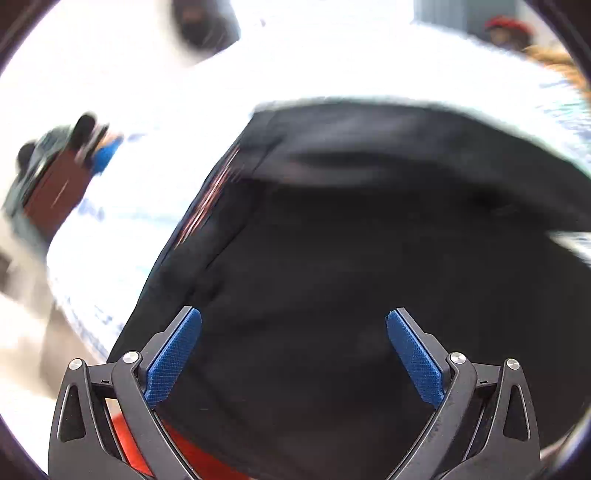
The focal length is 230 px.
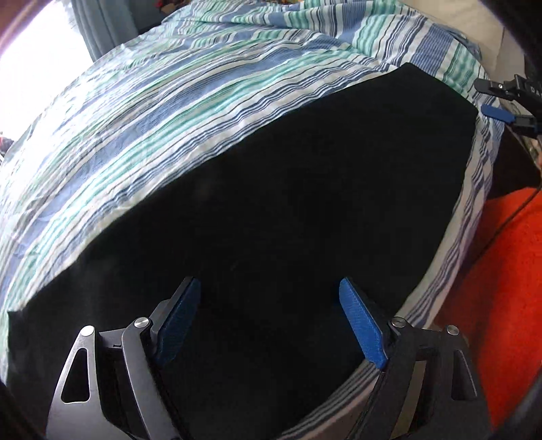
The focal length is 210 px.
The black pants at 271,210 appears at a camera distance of 6 inches.
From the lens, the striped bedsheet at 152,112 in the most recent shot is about 10 inches away.
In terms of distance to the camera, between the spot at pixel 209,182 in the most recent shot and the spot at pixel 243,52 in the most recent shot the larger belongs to the spot at pixel 243,52 in the most recent shot.
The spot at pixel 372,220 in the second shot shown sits 5 inches from the camera.
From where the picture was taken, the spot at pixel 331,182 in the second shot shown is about 6 inches away.
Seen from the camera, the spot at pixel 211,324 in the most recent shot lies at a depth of 4 inches.
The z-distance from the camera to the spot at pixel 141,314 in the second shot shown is 5 inches.
